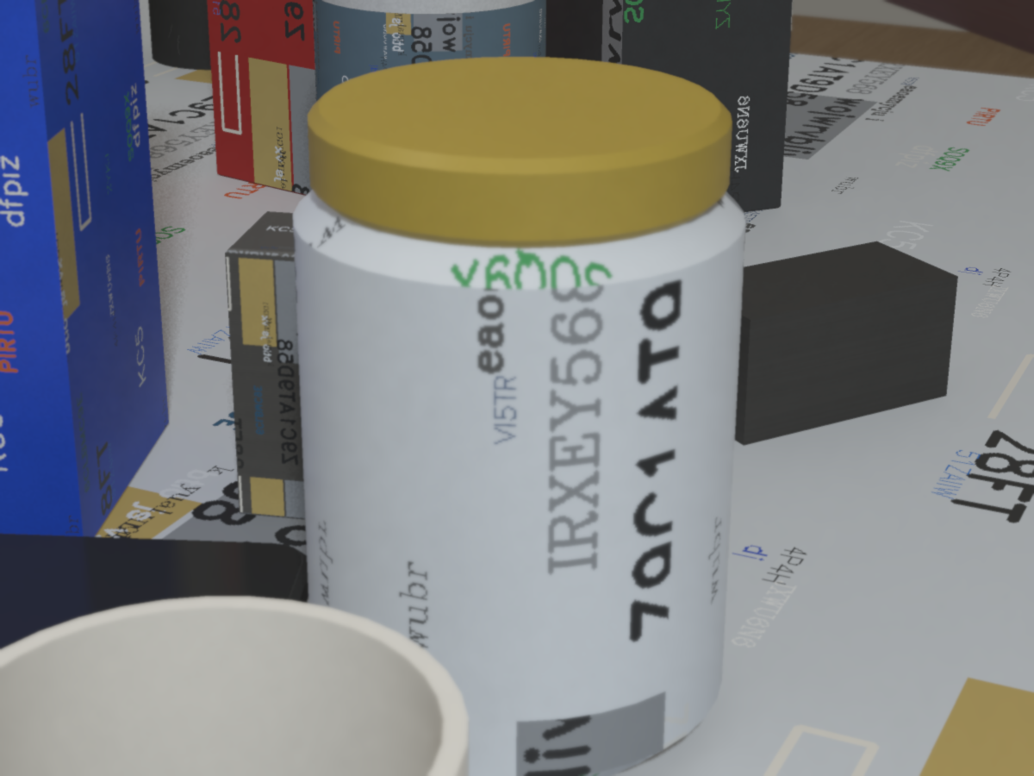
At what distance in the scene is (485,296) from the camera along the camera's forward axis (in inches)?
12.28

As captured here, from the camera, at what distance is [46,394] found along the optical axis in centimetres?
42.4

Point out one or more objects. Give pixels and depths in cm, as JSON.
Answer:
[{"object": "block", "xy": [840, 338], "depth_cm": 49.9}]

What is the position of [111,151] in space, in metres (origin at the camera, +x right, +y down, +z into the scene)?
(-0.092, -0.054, 0.446)

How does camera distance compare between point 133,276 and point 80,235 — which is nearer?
point 80,235

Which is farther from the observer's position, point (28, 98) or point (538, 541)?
point (28, 98)

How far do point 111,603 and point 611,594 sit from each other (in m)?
0.119

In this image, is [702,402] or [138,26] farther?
[138,26]

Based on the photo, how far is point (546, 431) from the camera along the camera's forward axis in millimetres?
321

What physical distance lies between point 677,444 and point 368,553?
0.187ft

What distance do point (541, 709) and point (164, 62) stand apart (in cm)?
58.8

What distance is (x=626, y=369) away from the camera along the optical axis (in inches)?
12.63

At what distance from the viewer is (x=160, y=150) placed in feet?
2.438

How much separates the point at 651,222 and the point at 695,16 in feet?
1.107

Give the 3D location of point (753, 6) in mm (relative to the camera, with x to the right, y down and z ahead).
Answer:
(78, -126, 646)

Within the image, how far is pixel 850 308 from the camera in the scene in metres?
0.497

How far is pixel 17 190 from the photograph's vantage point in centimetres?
40.6

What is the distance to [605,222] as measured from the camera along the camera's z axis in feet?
1.027
